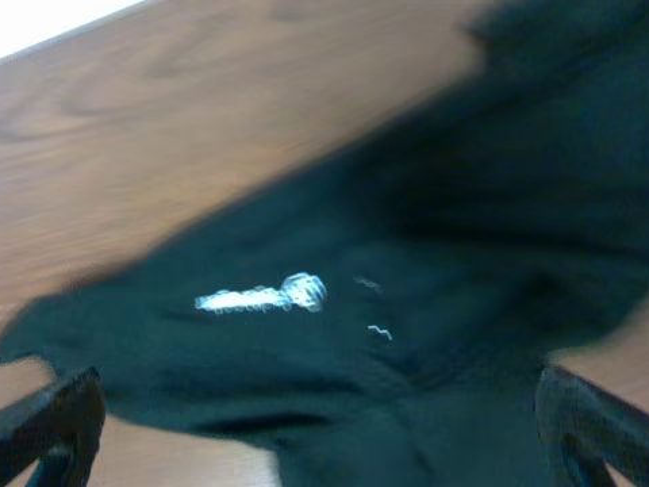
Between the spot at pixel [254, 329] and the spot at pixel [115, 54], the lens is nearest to the spot at pixel [254, 329].
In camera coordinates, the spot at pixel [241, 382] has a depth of 33.1 centimeters.
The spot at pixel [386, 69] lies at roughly 37.9 centimeters from the camera.
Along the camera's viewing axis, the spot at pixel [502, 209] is 32.6 centimeters out.
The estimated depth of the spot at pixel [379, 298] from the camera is 32.7 centimeters.
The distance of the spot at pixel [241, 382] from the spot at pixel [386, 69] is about 28.5 centimeters.
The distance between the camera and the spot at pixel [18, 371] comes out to 37.5 centimeters.
